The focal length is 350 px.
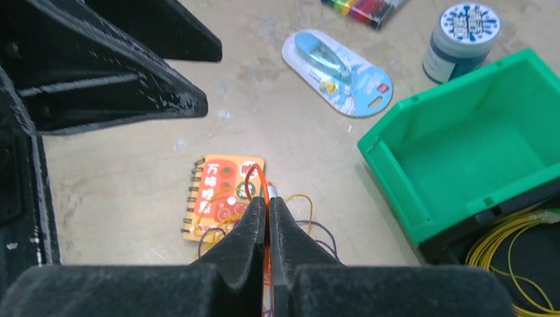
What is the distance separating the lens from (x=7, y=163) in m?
0.456

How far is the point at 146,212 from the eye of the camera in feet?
1.350

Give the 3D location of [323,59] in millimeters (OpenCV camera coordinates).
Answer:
(56, -126, 452)

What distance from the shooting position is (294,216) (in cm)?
38.5

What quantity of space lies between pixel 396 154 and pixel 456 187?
0.231ft

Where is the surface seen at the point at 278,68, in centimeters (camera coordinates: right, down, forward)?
(-0.2, -12.1, 47.6)

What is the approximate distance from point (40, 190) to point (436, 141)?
0.495 m

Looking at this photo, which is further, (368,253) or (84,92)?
(368,253)

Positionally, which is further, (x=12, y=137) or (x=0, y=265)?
(x=12, y=137)

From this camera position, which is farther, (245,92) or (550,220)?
(245,92)

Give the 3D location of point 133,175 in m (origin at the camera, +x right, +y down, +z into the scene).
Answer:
(-0.186, 0.022, 0.436)

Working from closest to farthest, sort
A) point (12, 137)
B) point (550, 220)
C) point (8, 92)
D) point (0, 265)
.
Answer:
point (8, 92) → point (550, 220) → point (0, 265) → point (12, 137)

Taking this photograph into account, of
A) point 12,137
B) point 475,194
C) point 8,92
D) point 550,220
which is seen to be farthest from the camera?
point 12,137

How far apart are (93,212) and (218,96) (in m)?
0.215

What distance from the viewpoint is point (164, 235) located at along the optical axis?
0.396 metres

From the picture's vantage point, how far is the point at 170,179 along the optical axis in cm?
42.6

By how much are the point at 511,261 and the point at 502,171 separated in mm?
94

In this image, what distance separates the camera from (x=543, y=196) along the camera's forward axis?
11.05 inches

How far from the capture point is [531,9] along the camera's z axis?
0.461m

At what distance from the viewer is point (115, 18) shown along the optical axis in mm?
198

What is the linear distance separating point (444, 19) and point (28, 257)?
1.802 feet

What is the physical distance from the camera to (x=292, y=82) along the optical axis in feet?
1.519

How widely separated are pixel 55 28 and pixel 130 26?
7.0 cm
